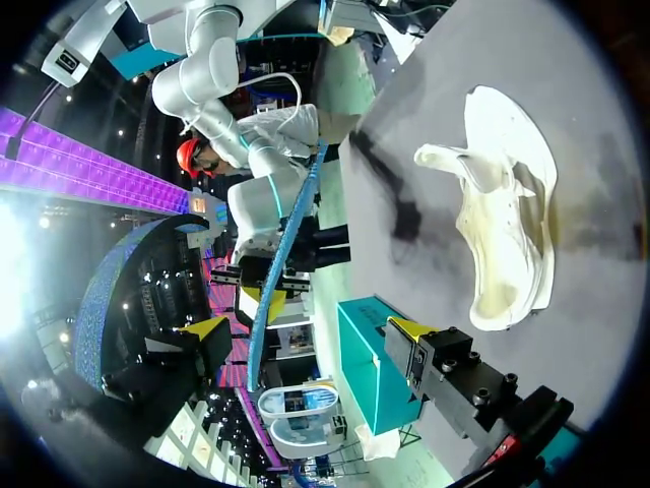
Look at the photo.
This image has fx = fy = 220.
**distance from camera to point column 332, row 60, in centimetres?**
268.0

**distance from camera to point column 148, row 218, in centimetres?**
441.1

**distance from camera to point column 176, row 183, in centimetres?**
528.1

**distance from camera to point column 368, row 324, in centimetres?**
53.0

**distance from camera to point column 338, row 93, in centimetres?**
276.2

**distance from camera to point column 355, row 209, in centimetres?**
82.9

